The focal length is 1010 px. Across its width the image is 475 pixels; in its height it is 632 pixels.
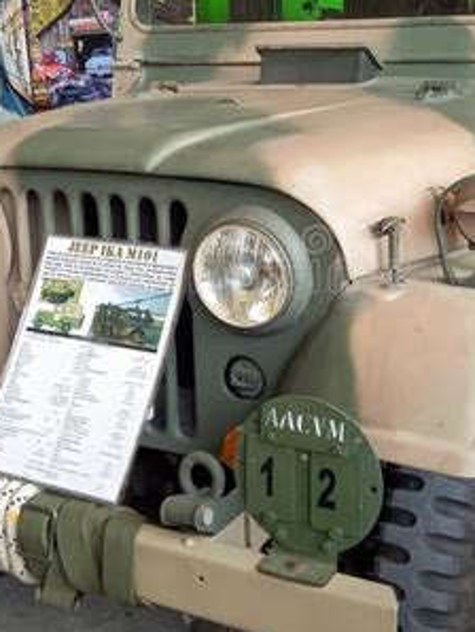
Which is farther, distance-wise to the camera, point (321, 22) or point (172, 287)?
point (321, 22)

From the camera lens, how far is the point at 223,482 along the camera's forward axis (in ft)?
5.83

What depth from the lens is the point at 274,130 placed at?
1.94m

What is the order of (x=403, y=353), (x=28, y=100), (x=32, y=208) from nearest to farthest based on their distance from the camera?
(x=403, y=353) → (x=32, y=208) → (x=28, y=100)

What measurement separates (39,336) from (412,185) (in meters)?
0.77

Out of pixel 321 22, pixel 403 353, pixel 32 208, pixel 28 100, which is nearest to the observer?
pixel 403 353

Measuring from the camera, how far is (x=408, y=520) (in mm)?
1654

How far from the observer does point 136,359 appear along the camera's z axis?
5.98 ft

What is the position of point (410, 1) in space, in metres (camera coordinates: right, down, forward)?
(0.46, -0.84, 2.65)

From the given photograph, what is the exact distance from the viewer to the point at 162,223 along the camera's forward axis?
6.01 ft

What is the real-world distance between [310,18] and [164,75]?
1.58ft

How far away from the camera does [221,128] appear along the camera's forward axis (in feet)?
6.39

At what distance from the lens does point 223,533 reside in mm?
1671

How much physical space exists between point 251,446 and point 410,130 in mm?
784

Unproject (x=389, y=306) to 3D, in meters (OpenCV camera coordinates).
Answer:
(0.25, -0.02, 1.66)

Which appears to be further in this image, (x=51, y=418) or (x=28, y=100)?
(x=28, y=100)

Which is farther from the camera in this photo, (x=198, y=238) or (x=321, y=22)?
(x=321, y=22)

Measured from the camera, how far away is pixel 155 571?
5.37 ft

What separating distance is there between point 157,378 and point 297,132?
1.77ft

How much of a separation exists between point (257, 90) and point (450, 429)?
1.34 m

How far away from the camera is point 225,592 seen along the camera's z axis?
1.58 metres

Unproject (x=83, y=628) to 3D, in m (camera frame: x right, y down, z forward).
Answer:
(-0.36, 0.73, 2.41)

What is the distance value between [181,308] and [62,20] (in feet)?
14.5
